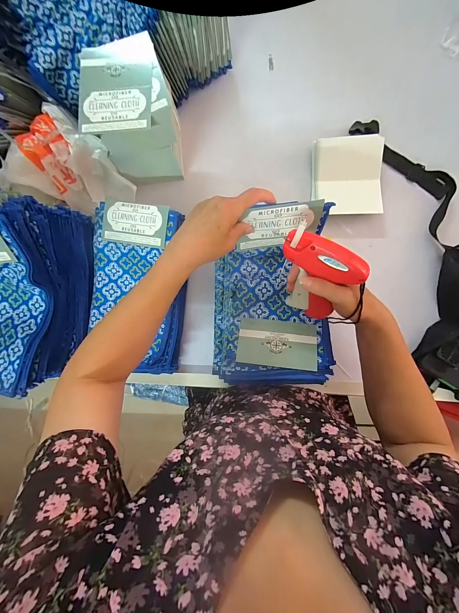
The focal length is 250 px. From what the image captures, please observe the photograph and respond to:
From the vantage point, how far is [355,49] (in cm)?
52.9

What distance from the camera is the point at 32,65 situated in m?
0.405

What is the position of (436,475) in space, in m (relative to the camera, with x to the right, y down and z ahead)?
(0.217, 0.176, 0.257)

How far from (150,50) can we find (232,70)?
23.6cm

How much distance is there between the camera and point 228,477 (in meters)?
0.223

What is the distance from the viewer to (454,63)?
1.677ft

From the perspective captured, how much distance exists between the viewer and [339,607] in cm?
14.8

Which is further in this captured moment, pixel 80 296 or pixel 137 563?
pixel 80 296

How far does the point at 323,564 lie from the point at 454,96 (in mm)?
804

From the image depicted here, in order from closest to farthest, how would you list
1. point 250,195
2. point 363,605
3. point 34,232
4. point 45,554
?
point 363,605 < point 45,554 < point 250,195 < point 34,232

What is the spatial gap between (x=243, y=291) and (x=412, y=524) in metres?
0.305

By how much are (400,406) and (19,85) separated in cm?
82.1

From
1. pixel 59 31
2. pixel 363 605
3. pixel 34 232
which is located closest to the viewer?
pixel 363 605

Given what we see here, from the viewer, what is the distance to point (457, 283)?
1.444 feet

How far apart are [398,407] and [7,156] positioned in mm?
731

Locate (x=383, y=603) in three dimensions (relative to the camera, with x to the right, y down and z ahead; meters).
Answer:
(0.093, 0.180, 0.149)

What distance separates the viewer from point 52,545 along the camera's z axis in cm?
17.4

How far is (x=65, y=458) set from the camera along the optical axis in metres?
0.221

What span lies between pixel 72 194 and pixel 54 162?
0.058m

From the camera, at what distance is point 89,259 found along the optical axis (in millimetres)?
477

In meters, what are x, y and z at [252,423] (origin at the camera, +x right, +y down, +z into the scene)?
(0.026, 0.136, 0.287)

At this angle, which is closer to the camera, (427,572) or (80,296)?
(427,572)

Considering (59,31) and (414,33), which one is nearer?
(59,31)
